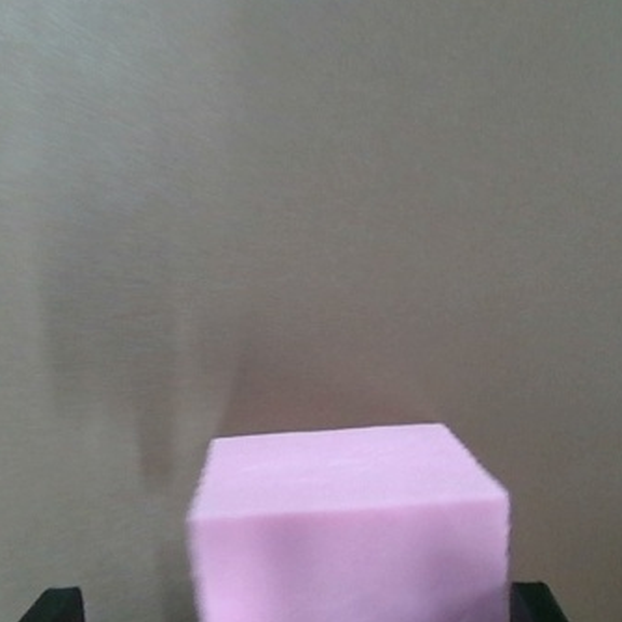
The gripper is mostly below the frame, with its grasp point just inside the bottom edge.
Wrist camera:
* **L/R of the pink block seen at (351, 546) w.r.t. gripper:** right
